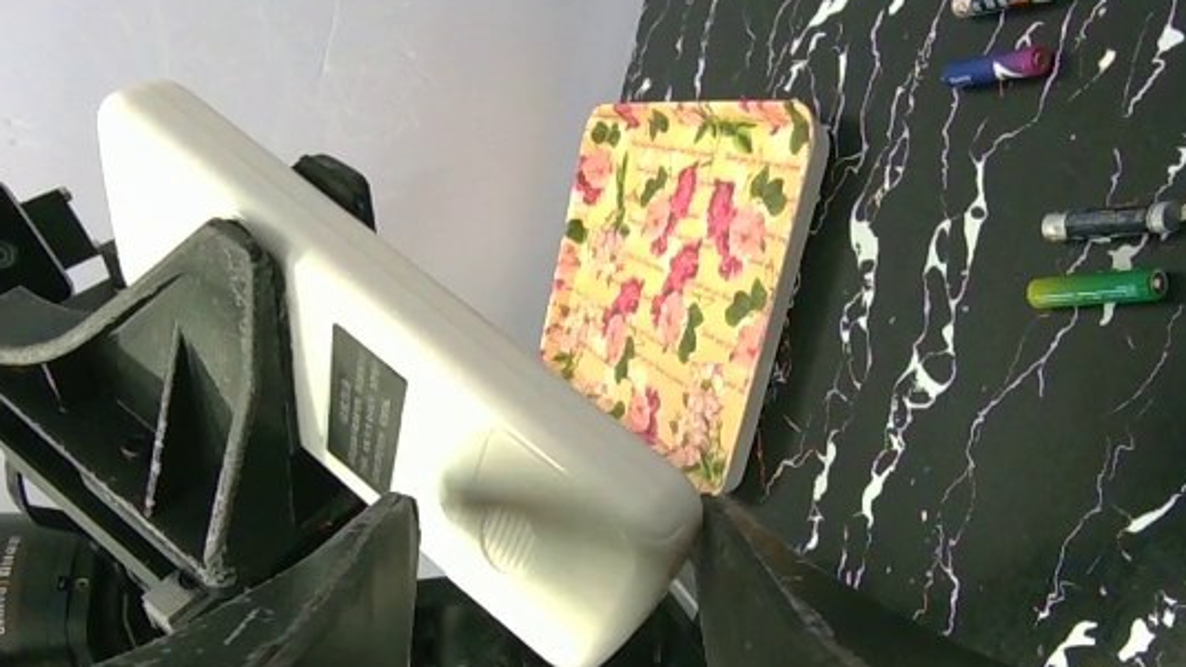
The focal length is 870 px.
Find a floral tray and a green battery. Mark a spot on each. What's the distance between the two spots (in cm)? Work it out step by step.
Floral tray: pixel (697, 191), depth ≈ 52.9 cm
Green battery: pixel (1116, 286), depth ≈ 27.4 cm
Offset in the image plane ≈ 13.4 cm
Depth offset = 52.9 − 27.4 = 25.5 cm
Straight-line distance = √(offset in the image plane² + depth offset²) = √(13.4² + 25.5²) = 28.8 cm
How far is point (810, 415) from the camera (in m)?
0.421
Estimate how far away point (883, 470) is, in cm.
37.2
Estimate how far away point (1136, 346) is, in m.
0.275
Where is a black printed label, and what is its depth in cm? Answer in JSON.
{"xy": [366, 386], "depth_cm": 14.9}
